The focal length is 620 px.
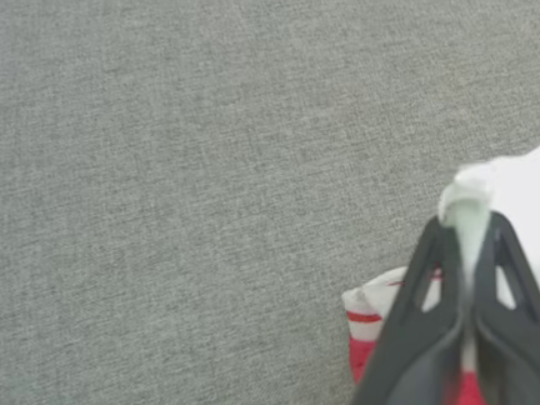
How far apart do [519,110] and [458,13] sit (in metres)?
0.056

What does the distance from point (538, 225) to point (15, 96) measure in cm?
21.1

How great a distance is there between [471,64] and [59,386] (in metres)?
0.183

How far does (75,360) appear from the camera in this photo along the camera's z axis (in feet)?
0.691

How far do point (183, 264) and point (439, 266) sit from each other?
5.48 inches

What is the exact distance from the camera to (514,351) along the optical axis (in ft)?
0.228

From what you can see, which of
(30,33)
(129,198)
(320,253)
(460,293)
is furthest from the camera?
(30,33)

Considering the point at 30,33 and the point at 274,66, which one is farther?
the point at 30,33

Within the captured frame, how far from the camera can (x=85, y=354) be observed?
0.692 ft

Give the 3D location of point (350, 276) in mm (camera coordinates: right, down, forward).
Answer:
(27, 25, 206)

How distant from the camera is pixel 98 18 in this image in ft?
0.909

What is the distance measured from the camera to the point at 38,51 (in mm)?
271

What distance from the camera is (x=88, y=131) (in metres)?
0.248

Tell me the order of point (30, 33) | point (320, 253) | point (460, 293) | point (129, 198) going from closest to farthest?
1. point (460, 293)
2. point (320, 253)
3. point (129, 198)
4. point (30, 33)

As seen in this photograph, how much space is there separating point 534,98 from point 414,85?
0.048 meters

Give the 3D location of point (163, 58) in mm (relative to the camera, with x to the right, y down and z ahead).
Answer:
(-40, -57, 260)

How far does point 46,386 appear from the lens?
0.686ft

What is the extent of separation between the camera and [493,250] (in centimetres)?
8.7

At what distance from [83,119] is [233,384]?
0.116 meters

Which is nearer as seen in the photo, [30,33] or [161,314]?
[161,314]

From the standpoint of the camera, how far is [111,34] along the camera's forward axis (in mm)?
270

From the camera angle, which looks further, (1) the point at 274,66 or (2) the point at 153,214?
(1) the point at 274,66

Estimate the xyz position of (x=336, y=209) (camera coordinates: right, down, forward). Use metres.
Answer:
(0.023, 0.002, 0.218)
